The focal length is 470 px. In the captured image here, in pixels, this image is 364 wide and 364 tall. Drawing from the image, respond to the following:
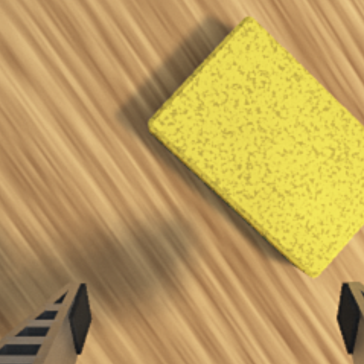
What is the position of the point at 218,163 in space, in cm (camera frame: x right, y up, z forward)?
(1.5, 0.7, 19.4)

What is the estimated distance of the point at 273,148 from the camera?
196mm

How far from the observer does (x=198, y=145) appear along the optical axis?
0.194m

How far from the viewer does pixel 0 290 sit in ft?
0.700

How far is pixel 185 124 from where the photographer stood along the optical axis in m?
0.193

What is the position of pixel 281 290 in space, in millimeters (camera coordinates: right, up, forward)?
(47, -52, 223)

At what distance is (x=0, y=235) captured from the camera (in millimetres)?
213

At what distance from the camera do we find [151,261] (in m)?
0.218

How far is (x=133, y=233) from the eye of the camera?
0.711 ft

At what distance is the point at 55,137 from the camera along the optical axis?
0.213 m

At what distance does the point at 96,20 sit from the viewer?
213 millimetres
